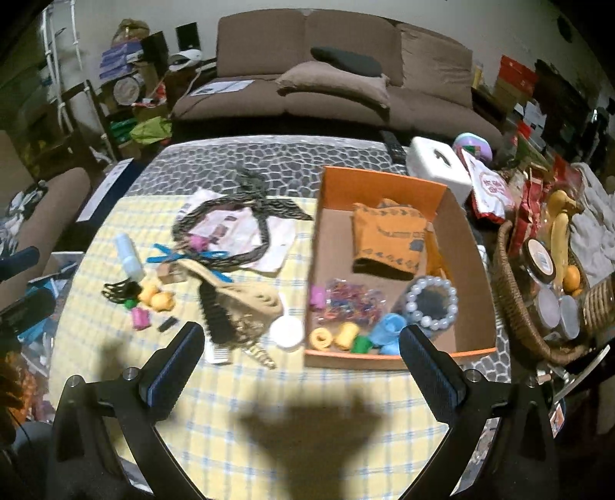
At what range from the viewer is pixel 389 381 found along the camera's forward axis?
26.9cm

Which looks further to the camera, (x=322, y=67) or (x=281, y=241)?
(x=322, y=67)

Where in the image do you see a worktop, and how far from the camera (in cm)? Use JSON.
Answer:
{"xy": [307, 400], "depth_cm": 26.0}

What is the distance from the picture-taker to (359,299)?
31.1 cm

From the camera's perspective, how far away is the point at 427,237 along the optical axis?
0.40 meters

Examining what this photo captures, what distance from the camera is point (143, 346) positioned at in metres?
0.29

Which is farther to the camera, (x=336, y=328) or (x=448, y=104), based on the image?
(x=448, y=104)

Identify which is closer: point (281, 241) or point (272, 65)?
point (281, 241)

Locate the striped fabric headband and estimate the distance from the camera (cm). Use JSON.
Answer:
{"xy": [230, 219], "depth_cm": 42.2}

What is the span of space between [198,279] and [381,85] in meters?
1.07

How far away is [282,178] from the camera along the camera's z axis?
510mm

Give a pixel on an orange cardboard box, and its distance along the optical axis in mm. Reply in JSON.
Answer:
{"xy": [384, 181], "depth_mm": 382}

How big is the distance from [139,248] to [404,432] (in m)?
0.55

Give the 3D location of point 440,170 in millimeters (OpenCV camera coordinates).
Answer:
(282, -173, 402)

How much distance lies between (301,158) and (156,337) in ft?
1.66

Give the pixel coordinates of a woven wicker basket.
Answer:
(511, 308)

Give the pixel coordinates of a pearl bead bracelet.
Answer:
[432, 304]

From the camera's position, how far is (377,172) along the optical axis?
37.2 centimetres

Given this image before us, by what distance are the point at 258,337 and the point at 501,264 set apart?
0.42 metres

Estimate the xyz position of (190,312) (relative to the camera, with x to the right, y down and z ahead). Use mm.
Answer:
(-170, 87, 325)

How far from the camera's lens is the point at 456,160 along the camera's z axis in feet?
1.40

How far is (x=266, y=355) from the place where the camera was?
0.969 feet
